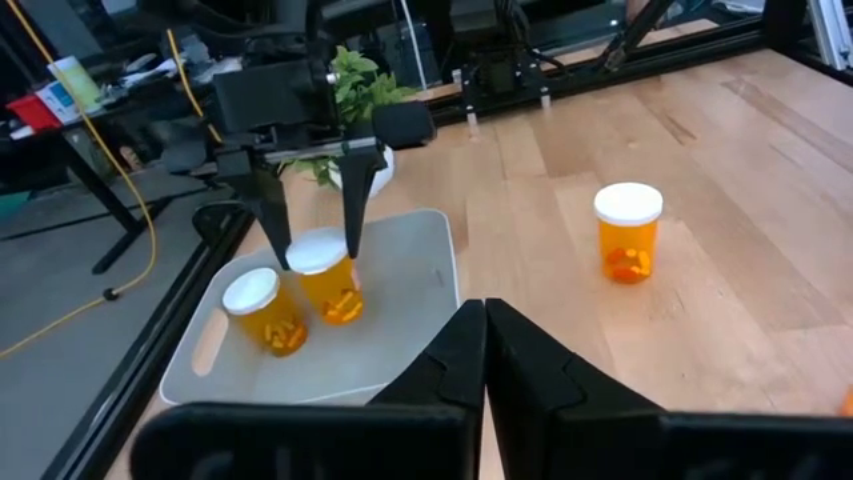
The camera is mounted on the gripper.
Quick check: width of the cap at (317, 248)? 4.6 cm or so.
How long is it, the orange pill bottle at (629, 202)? Looks like 7.5 cm.
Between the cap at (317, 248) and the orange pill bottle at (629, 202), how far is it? approx 23.0 cm
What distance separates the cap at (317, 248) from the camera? Roughly 32.5 cm from the viewpoint.
